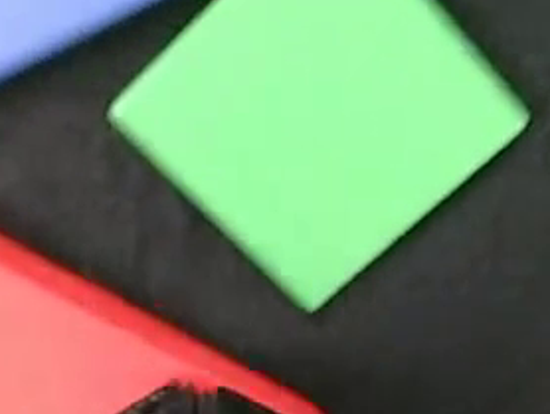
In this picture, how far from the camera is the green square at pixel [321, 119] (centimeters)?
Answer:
10.3 centimeters
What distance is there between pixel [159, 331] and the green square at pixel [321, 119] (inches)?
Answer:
1.4 inches
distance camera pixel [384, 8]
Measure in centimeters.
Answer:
10.0 centimeters
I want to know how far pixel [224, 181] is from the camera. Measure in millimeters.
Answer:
105 millimeters
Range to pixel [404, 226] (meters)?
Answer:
0.107 meters
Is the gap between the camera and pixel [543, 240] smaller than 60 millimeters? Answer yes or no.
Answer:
no
